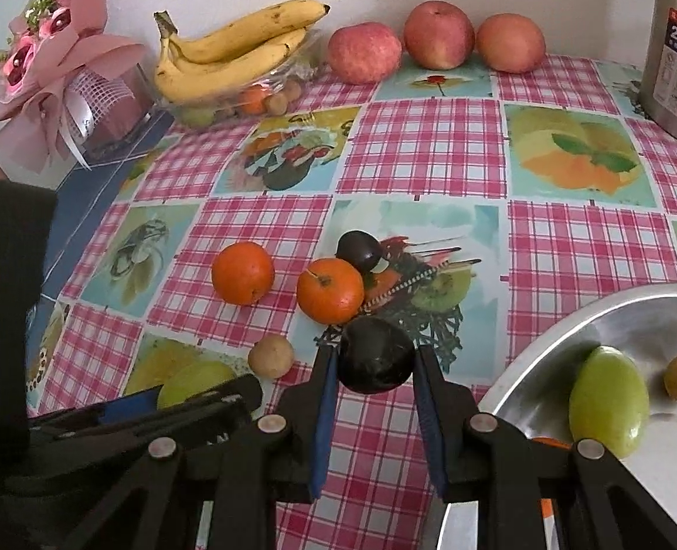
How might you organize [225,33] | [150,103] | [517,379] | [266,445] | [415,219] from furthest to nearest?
[150,103]
[225,33]
[415,219]
[517,379]
[266,445]

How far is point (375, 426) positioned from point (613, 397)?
0.114 m

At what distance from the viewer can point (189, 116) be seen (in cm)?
37.1

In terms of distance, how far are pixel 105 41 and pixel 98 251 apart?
26.2cm

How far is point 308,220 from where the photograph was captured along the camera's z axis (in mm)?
257

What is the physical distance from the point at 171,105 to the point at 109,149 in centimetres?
21.4

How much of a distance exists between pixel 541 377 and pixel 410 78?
0.326 m

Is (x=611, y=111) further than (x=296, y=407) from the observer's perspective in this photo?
Yes

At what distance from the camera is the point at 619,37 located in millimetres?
250

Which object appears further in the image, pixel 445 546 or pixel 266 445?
pixel 445 546

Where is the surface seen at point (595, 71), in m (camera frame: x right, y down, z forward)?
(0.278, -0.225, 0.273)

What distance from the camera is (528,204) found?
8.23 inches

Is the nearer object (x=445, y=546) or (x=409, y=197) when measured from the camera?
(x=445, y=546)

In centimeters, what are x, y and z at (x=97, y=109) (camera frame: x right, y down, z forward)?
(-32.0, -20.8, 35.4)

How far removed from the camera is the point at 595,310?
13.1 cm

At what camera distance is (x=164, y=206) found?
0.324 meters

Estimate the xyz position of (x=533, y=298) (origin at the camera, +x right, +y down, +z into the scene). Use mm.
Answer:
(107, 14, 176)

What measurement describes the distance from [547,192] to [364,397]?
178mm

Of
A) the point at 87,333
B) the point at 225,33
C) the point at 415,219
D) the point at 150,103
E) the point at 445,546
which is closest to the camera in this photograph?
the point at 445,546

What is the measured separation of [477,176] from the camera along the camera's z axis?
0.233 m

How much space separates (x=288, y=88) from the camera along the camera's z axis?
33.7 cm

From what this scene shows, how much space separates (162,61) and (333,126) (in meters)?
0.244

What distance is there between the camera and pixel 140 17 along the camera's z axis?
0.384 metres
